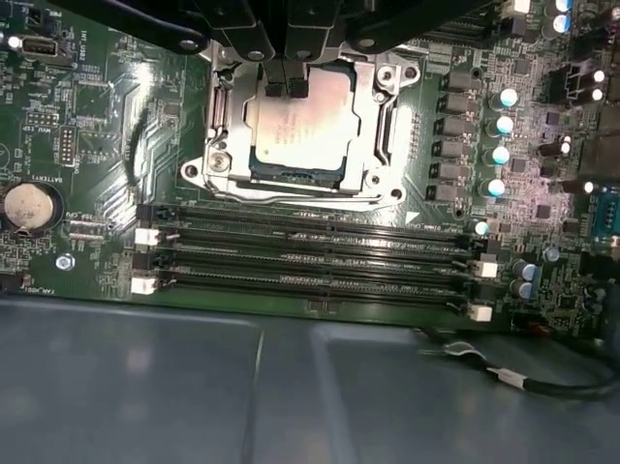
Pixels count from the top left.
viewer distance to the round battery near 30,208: 16 centimeters
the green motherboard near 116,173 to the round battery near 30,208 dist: 4 centimeters
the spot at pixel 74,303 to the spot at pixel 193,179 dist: 8 centimeters
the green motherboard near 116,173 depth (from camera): 17 centimeters
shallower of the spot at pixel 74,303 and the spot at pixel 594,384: the spot at pixel 594,384
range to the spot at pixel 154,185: 17 centimeters
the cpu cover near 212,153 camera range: 17 centimeters
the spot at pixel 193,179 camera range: 17 centimeters
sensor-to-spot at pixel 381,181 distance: 17 centimeters
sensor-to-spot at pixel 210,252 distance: 17 centimeters
